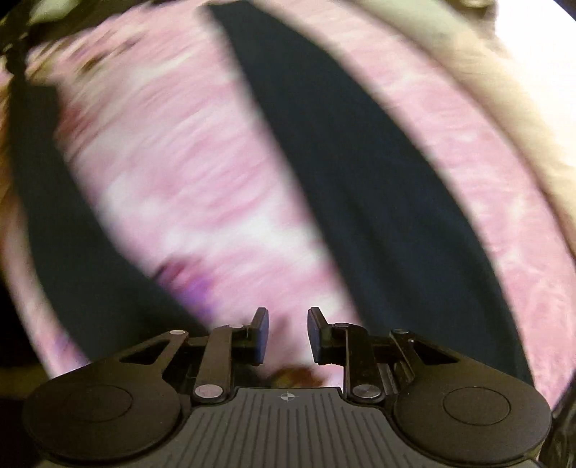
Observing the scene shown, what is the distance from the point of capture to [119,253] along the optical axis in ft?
0.680

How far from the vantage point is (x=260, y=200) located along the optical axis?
0.244 metres

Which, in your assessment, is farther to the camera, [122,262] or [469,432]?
[122,262]

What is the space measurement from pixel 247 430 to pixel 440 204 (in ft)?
1.046

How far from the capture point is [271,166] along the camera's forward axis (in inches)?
10.02

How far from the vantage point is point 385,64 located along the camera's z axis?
35.0cm

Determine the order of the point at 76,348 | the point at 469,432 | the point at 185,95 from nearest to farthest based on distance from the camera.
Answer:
1. the point at 469,432
2. the point at 76,348
3. the point at 185,95

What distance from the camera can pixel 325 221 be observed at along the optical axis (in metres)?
0.248

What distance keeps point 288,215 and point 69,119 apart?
302 mm

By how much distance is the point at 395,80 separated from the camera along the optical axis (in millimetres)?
342

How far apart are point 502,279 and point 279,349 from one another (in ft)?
1.052

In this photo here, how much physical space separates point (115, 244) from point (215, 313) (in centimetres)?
11.1

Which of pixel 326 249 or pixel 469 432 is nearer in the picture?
pixel 469 432

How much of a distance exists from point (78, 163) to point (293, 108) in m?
0.249

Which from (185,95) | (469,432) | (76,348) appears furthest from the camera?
(185,95)

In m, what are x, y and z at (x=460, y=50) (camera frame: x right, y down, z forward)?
(0.339, -0.372, 0.321)

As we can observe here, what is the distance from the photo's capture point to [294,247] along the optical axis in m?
0.238

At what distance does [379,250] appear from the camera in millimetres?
248

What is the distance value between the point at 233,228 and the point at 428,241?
20.3 cm

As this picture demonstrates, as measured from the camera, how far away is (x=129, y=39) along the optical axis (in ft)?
0.899

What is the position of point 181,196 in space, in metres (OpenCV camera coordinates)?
(-0.092, -0.046, 0.231)

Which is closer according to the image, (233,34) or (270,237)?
(270,237)

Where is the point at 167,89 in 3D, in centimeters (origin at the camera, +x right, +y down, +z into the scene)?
(-13.7, -18.7, 26.0)
